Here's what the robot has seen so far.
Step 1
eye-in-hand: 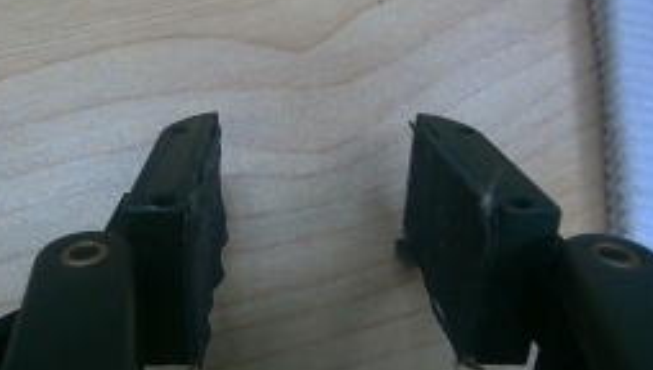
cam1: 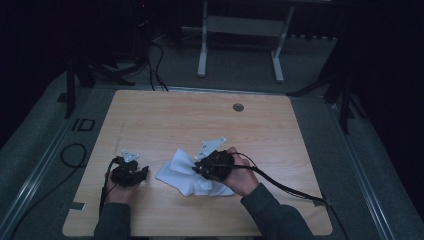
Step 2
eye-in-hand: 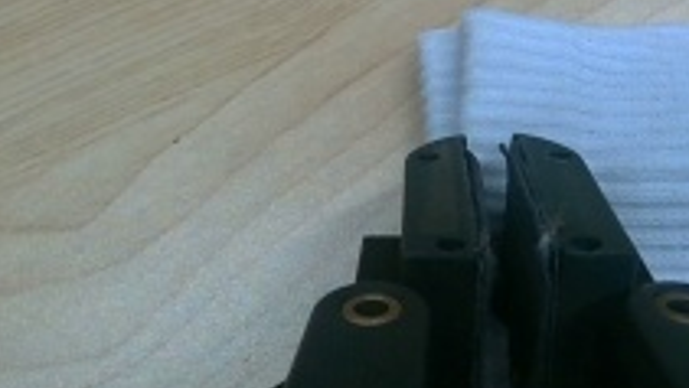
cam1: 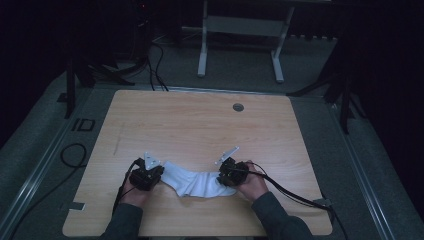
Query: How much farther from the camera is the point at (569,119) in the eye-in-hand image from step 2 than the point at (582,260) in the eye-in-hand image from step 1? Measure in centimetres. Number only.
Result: 4.7
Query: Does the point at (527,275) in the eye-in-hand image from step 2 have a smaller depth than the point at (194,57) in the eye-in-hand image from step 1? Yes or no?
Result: yes
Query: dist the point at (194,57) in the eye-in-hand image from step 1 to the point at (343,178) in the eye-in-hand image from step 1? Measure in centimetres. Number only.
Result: 4.3
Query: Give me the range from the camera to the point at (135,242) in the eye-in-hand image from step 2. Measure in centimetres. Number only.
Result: 13.4
